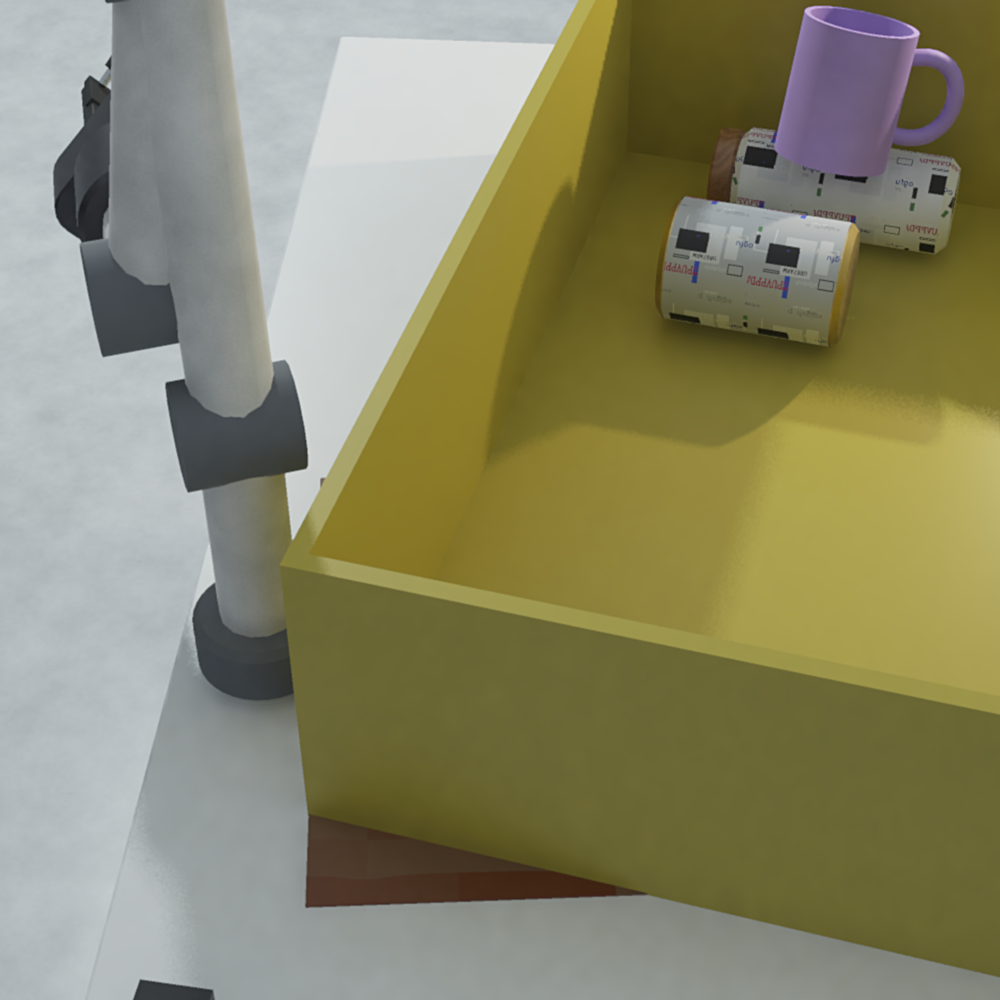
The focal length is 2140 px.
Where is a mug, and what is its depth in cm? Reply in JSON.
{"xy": [856, 92], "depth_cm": 125.0}
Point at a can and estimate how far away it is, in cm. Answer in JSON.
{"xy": [757, 270], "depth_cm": 124.1}
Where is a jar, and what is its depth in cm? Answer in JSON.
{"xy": [871, 202], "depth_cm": 131.7}
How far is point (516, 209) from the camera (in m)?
1.166
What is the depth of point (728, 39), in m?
1.360
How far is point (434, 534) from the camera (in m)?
1.126
